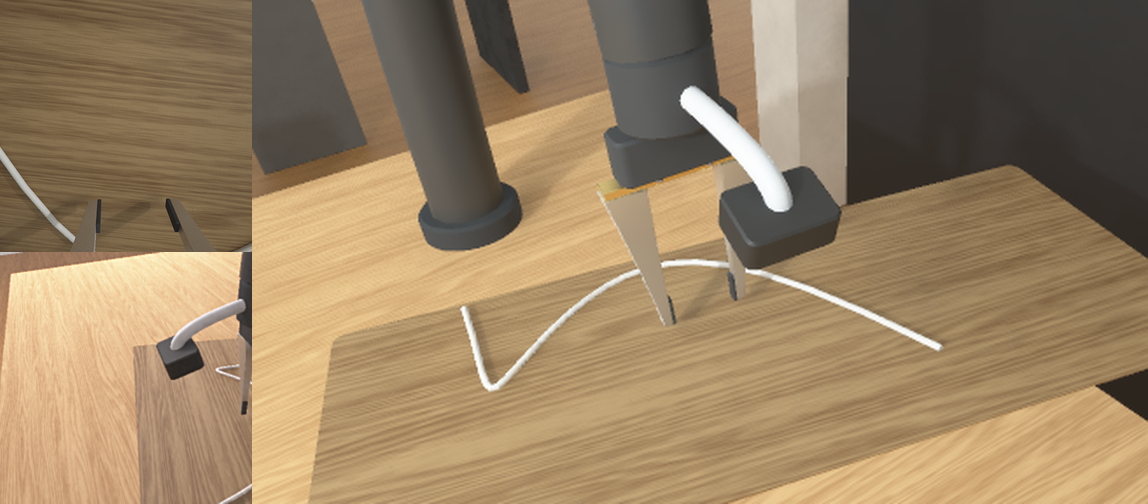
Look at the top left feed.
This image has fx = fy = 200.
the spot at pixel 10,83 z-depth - 5 in
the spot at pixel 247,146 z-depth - 6 in
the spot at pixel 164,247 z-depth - 7 in
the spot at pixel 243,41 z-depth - 5 in
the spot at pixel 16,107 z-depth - 5 in
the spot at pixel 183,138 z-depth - 5 in
